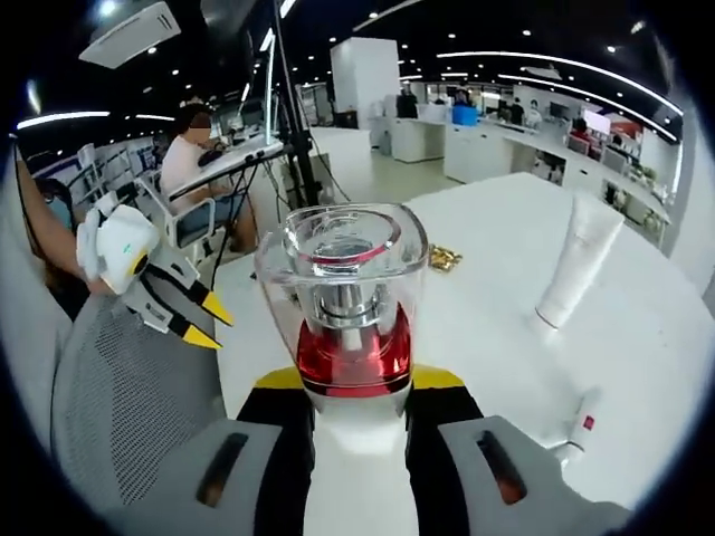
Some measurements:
The actual distance between pixel <384, 117> and pixel <379, 151> is close to 0.69 meters.
The camera sees pixel <379, 151> at a depth of 4.03 meters.
The camera sees pixel <384, 117> at a depth of 3.49 meters.
Between pixel <346, 145> and pixel <206, 363>, the one closer to the camera is pixel <206, 363>.
The Euclidean distance from pixel <503, 414> to pixel <478, 249> measures 0.29 meters.
The estimated depth of pixel <503, 414> from the camera is 0.17 meters.
Pixel <346, 145> lies at a distance from pixel <320, 74> of about 4.12 meters.
